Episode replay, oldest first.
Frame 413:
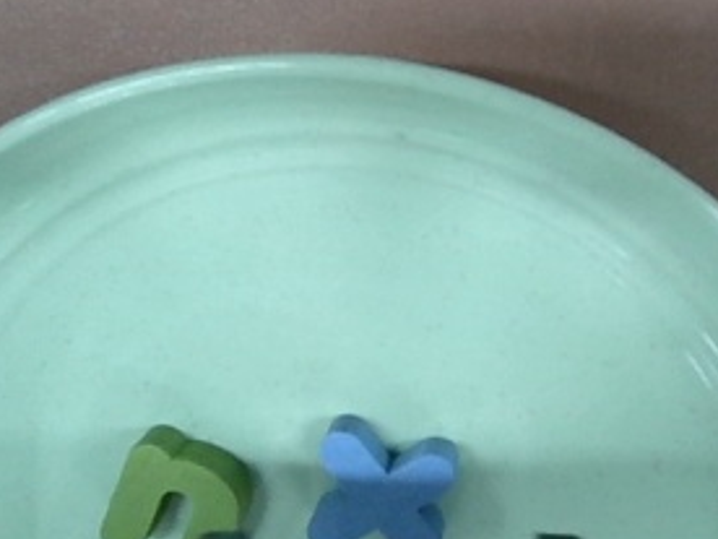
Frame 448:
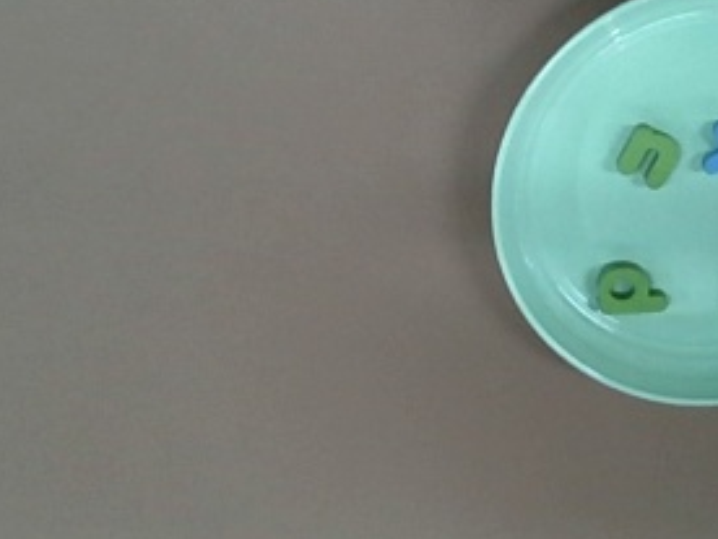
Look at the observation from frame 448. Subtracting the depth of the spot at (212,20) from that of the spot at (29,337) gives 75 millimeters.
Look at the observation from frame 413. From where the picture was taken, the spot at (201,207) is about 179 millimeters away.
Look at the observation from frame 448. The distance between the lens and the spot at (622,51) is 434 millimeters.
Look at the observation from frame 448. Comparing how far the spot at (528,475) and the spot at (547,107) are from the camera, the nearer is the spot at (547,107).
